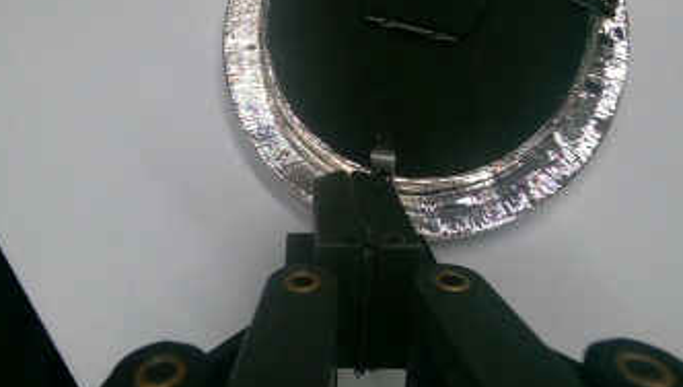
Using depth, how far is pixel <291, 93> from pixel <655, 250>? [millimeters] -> 103 mm
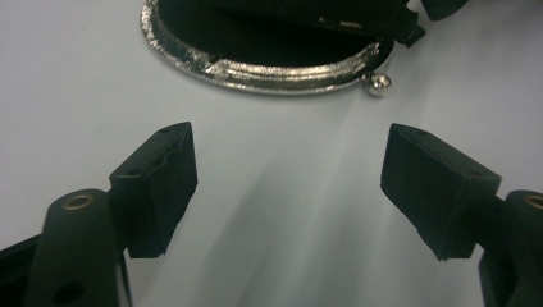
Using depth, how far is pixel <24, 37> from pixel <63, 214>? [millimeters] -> 209 mm
